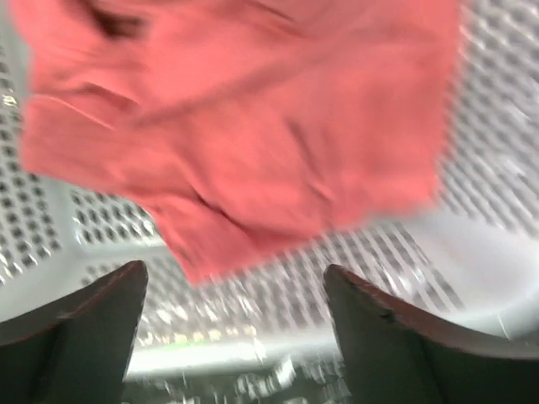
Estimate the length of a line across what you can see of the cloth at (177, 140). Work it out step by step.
Actual size ≈ 26.2 cm
Endpoints: (22, 140), (445, 140)
Apparent size = 445 - 22 = 423 px
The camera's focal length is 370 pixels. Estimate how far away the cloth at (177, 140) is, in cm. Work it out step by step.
Depth = focal length × actual size / apparent size = 370 × 26.2 / 423 = 22.9 cm
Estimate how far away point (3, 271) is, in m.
0.23
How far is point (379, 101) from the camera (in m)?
0.22
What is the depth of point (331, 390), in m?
0.35
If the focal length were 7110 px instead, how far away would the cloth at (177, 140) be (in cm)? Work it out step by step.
Depth = focal length × actual size / apparent size = 7110 × 26.2 / 423 = 440.4 cm
